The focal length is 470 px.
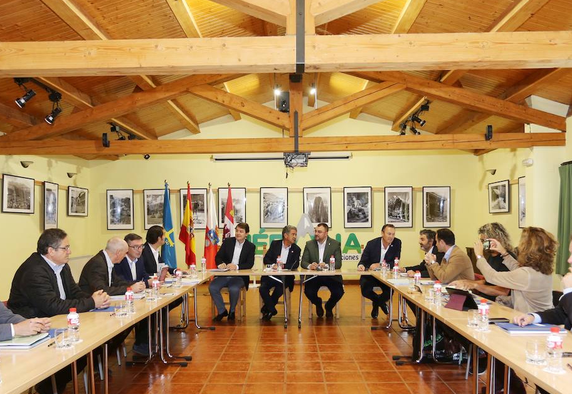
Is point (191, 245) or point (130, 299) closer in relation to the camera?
point (130, 299)

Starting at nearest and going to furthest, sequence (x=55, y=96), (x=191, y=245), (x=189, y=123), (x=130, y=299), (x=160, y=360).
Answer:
(x=130, y=299) → (x=160, y=360) → (x=55, y=96) → (x=191, y=245) → (x=189, y=123)

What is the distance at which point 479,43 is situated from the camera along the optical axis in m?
3.89

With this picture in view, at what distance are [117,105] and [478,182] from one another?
24.2ft

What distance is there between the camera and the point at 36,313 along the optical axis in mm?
3542

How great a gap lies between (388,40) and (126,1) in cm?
295

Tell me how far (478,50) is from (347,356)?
3116 millimetres

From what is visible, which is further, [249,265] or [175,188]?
[175,188]

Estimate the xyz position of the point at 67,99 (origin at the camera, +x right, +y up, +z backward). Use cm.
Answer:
(-311, 138, -693)

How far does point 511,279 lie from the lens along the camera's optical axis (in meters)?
3.52

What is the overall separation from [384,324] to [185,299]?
106 inches

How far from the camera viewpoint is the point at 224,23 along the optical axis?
6.67m

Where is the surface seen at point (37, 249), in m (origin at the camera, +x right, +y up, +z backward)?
(-1.91, -0.41, -3.67)

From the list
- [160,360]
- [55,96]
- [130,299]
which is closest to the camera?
[130,299]

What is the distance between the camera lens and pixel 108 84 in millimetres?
7286

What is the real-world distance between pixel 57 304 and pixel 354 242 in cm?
769

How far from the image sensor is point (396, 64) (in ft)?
12.9

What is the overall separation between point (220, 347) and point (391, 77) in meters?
4.77

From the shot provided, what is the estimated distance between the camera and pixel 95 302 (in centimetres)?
370

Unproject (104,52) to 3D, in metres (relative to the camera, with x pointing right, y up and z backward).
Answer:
(-1.48, 1.17, -3.99)

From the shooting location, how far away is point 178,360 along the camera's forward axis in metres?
4.68

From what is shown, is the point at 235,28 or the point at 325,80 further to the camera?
the point at 325,80

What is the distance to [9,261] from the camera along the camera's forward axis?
24.9 feet
